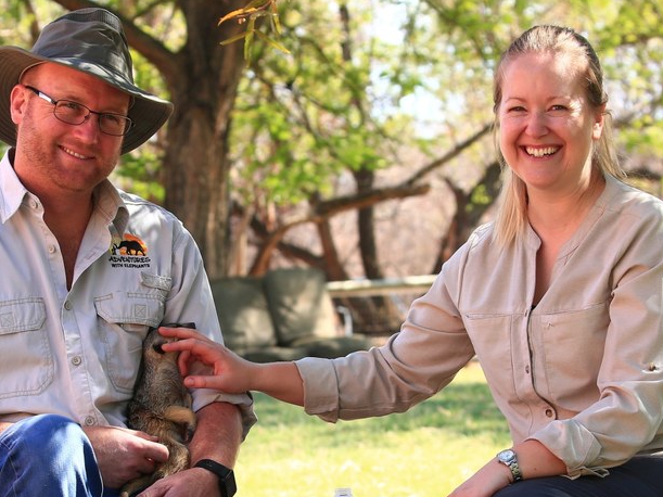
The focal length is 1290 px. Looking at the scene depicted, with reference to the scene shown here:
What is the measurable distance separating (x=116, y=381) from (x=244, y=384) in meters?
0.33

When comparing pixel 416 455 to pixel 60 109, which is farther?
pixel 416 455

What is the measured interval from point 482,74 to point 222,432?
55.2 feet

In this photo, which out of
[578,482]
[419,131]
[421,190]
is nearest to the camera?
[578,482]

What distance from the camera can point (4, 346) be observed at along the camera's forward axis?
10.4ft

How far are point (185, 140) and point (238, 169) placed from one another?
28.6 ft

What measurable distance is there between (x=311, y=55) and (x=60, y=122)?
1378 cm

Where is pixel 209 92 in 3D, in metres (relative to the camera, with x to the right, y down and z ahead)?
(-1.22, -1.56, 12.94)

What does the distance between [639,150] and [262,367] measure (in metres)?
17.8

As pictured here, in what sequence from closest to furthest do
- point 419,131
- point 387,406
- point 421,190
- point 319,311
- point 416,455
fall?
point 387,406, point 416,455, point 319,311, point 421,190, point 419,131

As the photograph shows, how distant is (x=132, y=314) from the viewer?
336cm

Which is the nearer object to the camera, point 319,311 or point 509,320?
point 509,320

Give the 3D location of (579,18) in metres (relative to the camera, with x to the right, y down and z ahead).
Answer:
(3.64, -3.37, 19.27)

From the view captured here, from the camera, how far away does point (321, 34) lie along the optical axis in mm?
19678

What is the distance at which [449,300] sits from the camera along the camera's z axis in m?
3.40

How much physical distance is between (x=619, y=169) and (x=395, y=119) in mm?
19162

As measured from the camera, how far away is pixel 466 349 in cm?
349

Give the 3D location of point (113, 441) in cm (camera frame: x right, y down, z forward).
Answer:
(-52, 46, 307)

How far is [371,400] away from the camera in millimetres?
3463

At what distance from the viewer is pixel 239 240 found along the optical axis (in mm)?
19418

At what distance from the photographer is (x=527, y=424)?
3.15 metres

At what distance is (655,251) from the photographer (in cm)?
299

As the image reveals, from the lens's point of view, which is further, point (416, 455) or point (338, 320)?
point (338, 320)
